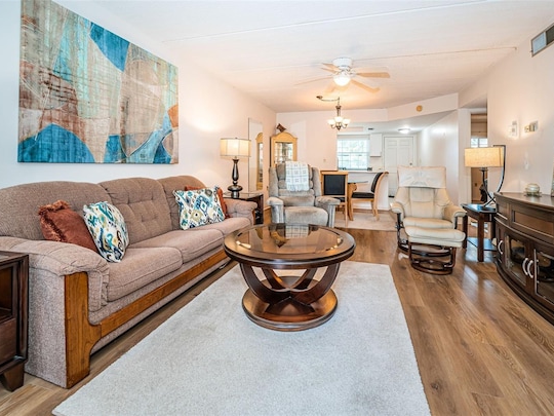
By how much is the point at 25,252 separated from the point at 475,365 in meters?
2.41

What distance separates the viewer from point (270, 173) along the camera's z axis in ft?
16.0

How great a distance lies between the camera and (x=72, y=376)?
148cm

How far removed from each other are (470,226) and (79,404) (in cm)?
565

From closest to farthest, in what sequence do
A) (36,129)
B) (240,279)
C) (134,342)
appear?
1. (134,342)
2. (36,129)
3. (240,279)

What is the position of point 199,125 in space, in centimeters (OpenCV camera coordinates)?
(-108, -115, 414)

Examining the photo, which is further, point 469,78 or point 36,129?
point 469,78

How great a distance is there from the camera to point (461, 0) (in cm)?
244

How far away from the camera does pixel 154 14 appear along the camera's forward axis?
110 inches

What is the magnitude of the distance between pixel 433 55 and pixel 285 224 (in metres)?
3.00

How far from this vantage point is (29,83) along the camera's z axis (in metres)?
2.13

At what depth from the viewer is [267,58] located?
12.6ft

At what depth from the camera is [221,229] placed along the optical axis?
9.78 feet

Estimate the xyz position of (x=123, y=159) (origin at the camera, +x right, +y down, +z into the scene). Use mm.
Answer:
(-1498, -475, 2929)

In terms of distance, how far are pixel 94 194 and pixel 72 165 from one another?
36cm

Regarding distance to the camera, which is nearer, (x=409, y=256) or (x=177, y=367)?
(x=177, y=367)

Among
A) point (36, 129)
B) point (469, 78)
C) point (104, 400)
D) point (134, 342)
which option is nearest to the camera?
point (104, 400)

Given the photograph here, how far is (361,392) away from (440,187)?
10.2 ft

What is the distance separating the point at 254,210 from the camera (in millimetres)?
4027

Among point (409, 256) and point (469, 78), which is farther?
point (469, 78)

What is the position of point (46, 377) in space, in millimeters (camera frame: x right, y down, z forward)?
(-1149, 847, 1513)

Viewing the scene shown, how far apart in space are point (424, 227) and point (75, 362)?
3281 mm

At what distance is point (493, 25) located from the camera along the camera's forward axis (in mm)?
2866
